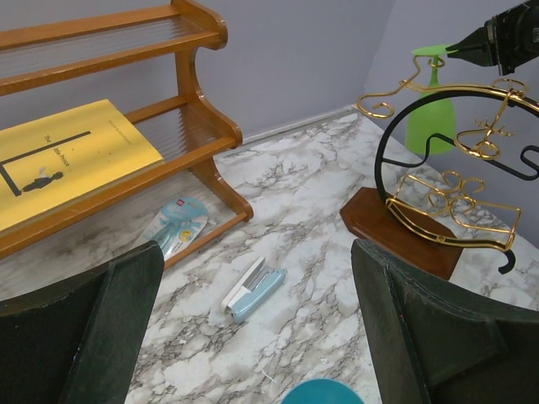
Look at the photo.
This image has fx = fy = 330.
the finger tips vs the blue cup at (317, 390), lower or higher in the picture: higher
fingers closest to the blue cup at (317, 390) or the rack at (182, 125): blue cup
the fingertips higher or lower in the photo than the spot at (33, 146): lower
